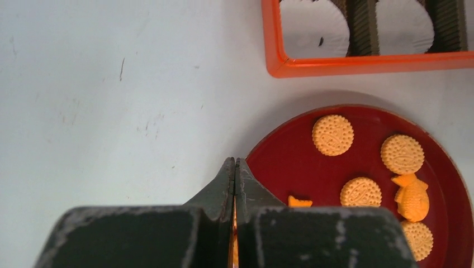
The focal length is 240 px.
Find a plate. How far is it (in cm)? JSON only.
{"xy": [302, 173], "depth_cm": 28.1}
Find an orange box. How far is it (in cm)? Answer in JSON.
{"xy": [283, 66], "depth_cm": 23.7}
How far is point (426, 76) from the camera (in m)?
0.302
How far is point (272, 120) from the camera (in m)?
0.284
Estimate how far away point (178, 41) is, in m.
0.276
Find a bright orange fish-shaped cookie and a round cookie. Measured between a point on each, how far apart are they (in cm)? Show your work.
Bright orange fish-shaped cookie: pixel (412, 199), depth ≈ 27.7 cm
Round cookie: pixel (333, 131), depth ≈ 27.6 cm
Difference in the image plane ≈ 12.3 cm
Depth difference = 27.7 - 27.6 = 0.1 cm
Distance = √(difference in the image plane² + depth difference²) = √(12.3² + 0.1²) = 12.3 cm
